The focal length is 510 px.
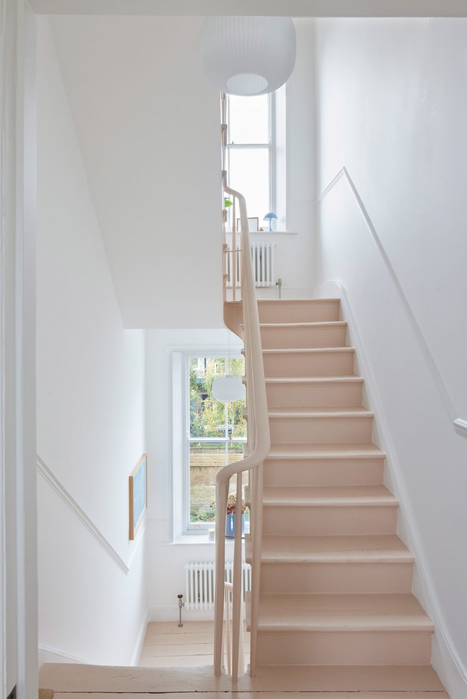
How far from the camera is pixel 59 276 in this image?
2.40 meters

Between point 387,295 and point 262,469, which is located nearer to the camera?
point 262,469

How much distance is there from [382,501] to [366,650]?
0.64 meters

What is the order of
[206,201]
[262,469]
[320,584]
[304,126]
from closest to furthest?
[262,469] → [320,584] → [206,201] → [304,126]

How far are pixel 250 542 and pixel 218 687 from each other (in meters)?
0.60

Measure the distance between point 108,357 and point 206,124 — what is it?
5.51ft

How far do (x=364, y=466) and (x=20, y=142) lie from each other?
2213 mm

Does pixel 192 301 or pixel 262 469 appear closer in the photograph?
pixel 262 469

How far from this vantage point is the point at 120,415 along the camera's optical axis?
4.03 m

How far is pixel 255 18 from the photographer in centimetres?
212

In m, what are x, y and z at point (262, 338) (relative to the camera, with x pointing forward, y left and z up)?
(3.56, -0.20, 0.08)

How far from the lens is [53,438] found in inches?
90.2

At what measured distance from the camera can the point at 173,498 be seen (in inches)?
225

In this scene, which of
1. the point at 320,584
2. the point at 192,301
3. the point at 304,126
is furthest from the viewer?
the point at 304,126

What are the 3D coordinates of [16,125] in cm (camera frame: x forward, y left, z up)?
(91, 39, 40)

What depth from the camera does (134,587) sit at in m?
4.63

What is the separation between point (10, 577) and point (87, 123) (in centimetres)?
254

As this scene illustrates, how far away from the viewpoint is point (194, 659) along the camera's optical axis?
4.76 m

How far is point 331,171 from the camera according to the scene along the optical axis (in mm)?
4375

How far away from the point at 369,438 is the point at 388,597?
0.91 metres

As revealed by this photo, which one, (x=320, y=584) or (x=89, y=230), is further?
(x=89, y=230)

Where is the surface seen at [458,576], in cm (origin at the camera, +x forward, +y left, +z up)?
(176, -78, -78)

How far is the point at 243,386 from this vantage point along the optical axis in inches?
199
